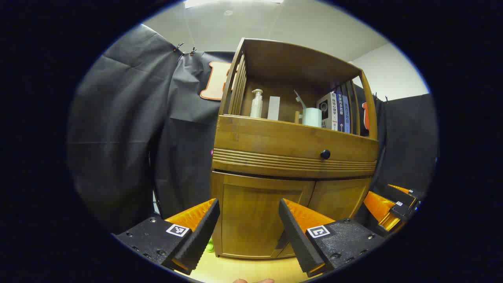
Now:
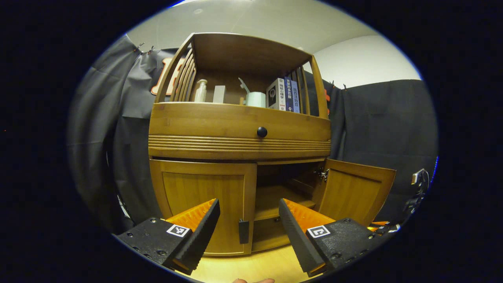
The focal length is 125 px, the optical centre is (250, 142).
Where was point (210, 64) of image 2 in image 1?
[261, 72]
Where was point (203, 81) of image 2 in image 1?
[259, 91]
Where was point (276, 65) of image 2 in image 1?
[327, 78]
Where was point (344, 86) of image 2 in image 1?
[386, 98]
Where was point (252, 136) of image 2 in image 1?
[316, 157]
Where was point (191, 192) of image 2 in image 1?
[250, 203]
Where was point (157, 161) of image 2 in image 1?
[221, 174]
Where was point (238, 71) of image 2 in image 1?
[288, 81]
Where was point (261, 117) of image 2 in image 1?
[324, 138]
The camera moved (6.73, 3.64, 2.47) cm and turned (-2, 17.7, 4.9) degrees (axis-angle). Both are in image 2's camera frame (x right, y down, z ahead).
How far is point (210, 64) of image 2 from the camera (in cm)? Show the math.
Match in image 1: (261, 72)
Lens distortion: too large to triangulate
Depth by eye ~ 56.8 cm
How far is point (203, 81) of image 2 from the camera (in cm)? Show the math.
Match in image 1: (259, 91)
Lens distortion: too large to triangulate
Depth by eye ~ 48.1 cm
